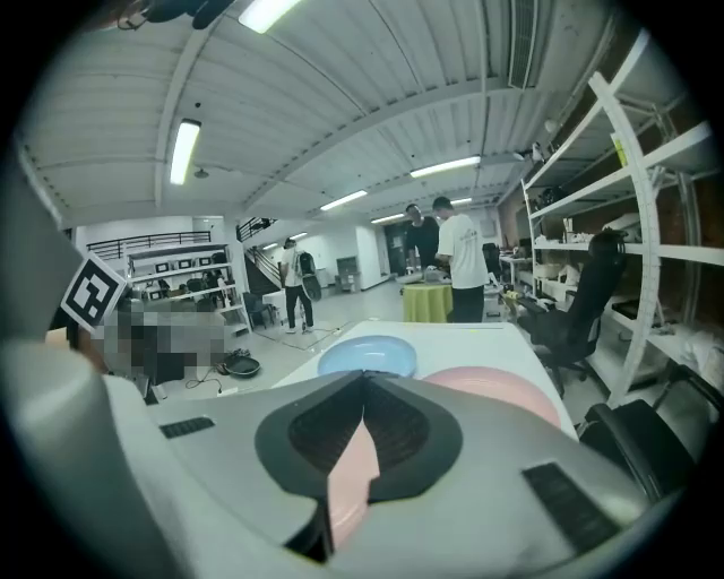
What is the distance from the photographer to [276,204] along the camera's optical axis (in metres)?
3.944

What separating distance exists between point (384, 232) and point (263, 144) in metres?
4.326

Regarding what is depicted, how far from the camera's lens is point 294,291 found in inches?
116.90

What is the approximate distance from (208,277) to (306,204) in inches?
121.67

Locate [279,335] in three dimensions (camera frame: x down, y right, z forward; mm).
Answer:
(931, -1534, 2916)

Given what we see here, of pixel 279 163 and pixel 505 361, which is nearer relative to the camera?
pixel 505 361

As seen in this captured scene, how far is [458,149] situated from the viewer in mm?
2429

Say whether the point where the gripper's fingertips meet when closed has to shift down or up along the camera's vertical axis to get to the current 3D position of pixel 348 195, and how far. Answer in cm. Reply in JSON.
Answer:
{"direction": "up", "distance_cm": 199.3}

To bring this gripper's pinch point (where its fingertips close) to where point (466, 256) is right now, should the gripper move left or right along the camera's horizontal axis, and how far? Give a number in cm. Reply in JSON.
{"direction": "right", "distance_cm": 90.3}

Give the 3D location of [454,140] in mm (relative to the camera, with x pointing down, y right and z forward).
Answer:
(-2457, 1553, 2169)

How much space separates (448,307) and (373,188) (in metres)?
3.626

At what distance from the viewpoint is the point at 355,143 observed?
7.262 ft

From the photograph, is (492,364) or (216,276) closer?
(492,364)

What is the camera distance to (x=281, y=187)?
3111mm

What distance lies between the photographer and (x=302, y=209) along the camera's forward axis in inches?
188.35

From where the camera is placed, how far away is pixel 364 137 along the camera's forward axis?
209.4 centimetres

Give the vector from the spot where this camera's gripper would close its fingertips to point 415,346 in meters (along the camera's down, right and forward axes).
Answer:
(0.136, 0.170, 0.388)

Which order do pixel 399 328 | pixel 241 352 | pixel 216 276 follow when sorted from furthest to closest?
pixel 216 276 → pixel 241 352 → pixel 399 328

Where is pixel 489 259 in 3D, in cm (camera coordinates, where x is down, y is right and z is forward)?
(-67.5, 332.1, 385.8)

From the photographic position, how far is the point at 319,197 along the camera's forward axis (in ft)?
13.428

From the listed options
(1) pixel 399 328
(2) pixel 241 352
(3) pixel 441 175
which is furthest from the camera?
(3) pixel 441 175

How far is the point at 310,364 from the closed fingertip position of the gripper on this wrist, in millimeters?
445

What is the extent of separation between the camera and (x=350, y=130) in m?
1.762

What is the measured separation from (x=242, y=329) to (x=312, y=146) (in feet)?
12.709

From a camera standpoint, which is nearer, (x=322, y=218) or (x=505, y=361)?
(x=505, y=361)

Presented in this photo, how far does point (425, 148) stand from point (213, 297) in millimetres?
4949

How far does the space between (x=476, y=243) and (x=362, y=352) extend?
1.408m
